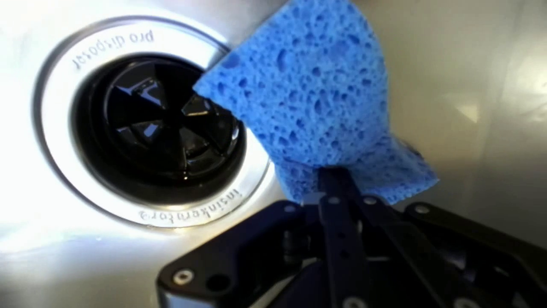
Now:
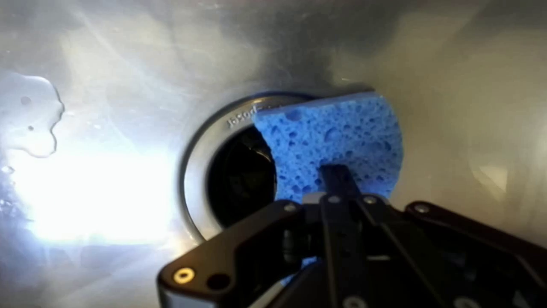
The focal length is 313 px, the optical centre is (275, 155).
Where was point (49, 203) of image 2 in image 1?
out of view
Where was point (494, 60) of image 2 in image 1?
out of view
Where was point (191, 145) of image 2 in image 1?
[38, 94]
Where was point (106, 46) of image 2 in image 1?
out of view
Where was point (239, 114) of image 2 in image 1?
[89, 49]
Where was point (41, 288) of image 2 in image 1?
out of view
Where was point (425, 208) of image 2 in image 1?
on the gripper
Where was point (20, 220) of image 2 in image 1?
out of view
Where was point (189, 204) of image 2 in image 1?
[60, 163]
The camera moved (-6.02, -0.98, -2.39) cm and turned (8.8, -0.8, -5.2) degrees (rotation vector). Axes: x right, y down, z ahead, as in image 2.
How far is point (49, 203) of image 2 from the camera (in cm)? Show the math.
Same point in image 1: out of view, so can't triangulate
Depth by eye: about 18.2 cm
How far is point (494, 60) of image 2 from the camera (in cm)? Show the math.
Same point in image 1: out of view, so can't triangulate
Depth by eye: about 16.5 cm
